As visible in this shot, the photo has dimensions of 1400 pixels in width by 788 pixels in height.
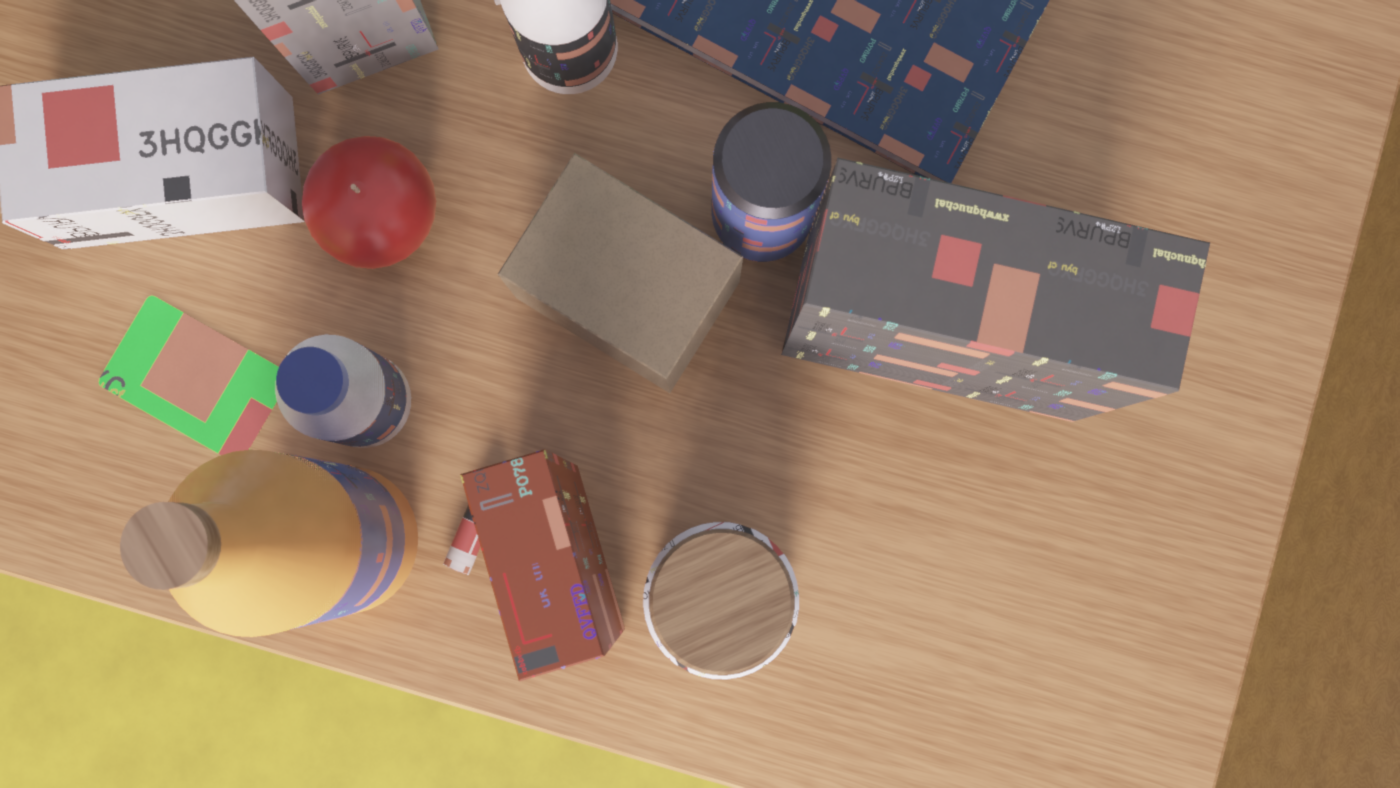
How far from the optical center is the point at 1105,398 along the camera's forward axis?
0.77 metres

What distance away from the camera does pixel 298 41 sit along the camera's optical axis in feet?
2.71

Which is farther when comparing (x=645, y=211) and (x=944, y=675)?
(x=944, y=675)

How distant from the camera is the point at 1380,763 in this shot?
1011mm

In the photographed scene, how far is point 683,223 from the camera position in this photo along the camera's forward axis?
819mm

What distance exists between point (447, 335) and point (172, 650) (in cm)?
85.5

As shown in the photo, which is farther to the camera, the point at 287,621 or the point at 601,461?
the point at 601,461

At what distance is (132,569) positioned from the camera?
0.59 meters

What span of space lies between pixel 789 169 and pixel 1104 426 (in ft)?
0.79

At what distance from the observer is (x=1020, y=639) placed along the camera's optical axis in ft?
2.92

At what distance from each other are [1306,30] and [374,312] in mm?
509

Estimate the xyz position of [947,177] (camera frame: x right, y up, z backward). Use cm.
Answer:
(12.6, 11.1, -89.1)

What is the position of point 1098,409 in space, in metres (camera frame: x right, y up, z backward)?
(0.187, -0.007, -0.820)

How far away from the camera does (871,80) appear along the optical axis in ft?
2.94

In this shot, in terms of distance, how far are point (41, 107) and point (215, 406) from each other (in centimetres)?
17.1

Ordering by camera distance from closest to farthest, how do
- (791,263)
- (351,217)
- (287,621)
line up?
(287,621) < (351,217) < (791,263)

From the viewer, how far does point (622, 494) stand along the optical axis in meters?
0.90
